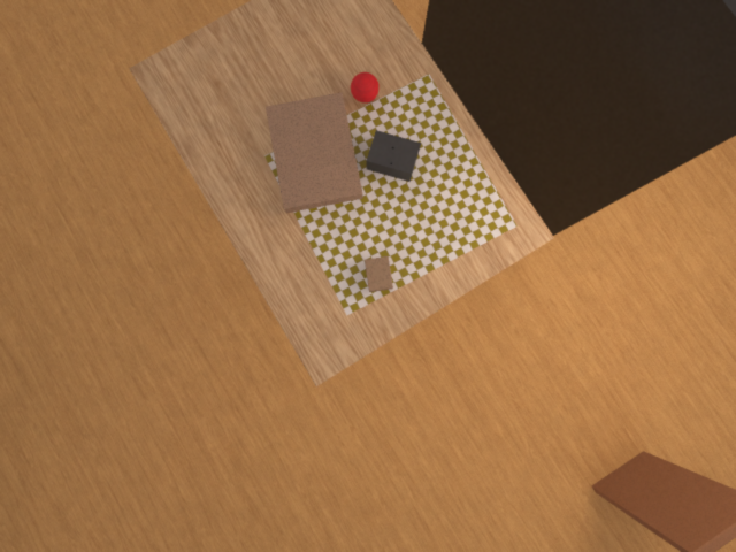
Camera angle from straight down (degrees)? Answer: 7 deg.
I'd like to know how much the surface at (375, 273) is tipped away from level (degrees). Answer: 0 deg.
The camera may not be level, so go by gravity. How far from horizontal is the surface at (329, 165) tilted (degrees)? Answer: 0 deg.
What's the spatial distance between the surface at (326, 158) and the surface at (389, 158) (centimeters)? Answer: 14.4cm.
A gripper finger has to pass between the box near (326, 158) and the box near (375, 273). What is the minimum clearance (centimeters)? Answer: 14.6cm.
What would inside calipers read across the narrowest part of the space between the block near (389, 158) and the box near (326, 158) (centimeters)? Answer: 2.1cm.
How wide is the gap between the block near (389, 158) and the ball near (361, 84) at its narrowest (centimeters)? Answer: 8.2cm.
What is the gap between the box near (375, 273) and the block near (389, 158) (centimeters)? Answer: 18.7cm.
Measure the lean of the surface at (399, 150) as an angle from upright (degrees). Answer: 89 deg.
